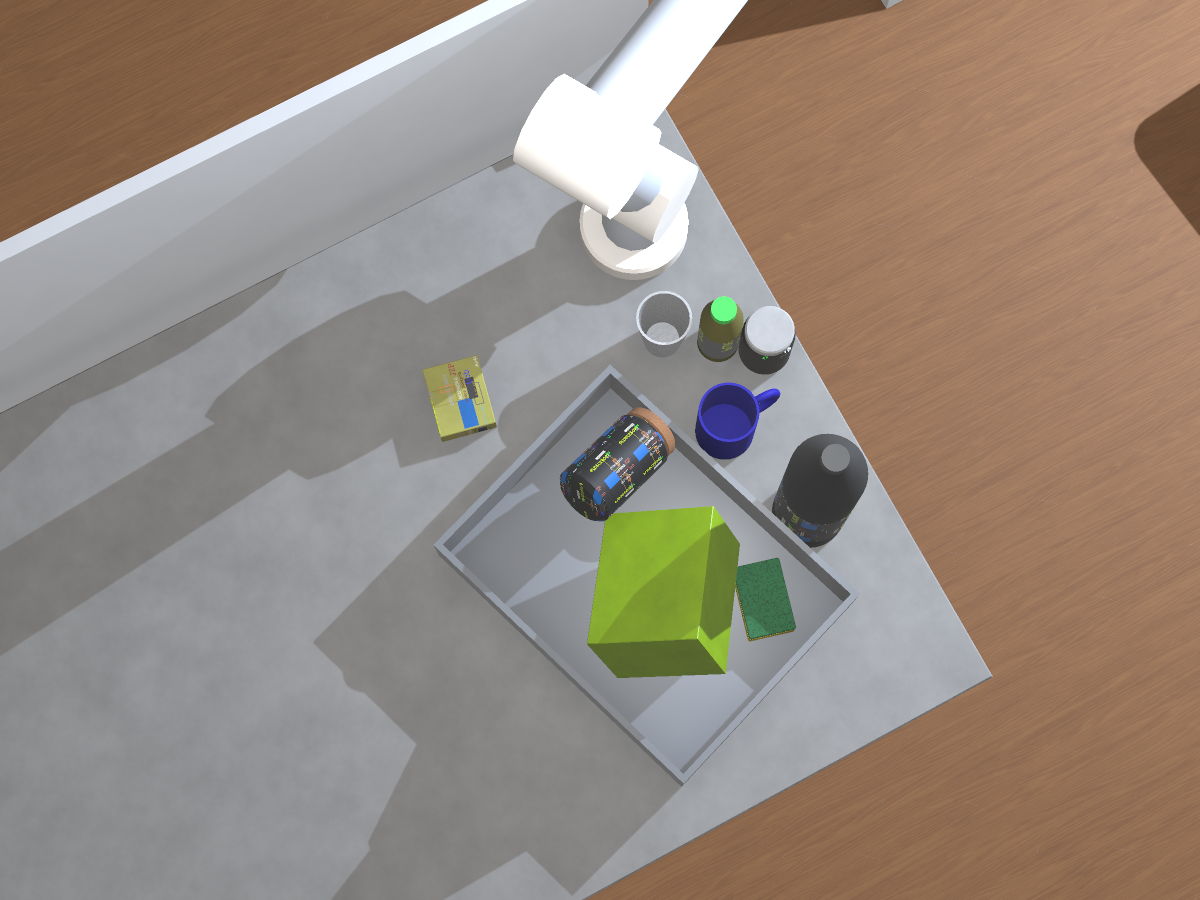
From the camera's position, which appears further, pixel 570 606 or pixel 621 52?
pixel 570 606

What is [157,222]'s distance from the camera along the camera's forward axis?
89.76 inches

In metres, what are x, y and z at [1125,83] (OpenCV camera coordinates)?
(0.926, -0.646, 3.563)

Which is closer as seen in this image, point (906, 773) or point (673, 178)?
point (673, 178)

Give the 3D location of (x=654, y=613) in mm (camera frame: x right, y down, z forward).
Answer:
(61, 183, 2261)

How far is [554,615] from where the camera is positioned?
7.920 feet

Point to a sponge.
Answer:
[764,600]

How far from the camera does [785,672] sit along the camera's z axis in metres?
2.326

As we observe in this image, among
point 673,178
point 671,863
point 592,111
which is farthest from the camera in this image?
point 671,863

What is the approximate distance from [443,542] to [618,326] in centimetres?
35.7

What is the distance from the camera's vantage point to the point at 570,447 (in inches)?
96.77

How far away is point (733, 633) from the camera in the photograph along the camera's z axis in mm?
2408

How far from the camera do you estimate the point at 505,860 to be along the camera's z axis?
92.74 inches

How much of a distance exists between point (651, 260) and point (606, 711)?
0.555 m

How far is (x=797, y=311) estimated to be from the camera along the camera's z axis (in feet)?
11.409

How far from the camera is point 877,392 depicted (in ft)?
11.305

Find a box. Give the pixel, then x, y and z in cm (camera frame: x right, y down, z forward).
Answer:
(664,593), at (7.2, 16.1, 226.9)

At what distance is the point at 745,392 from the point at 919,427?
1115mm

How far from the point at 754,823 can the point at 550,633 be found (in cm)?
101.4
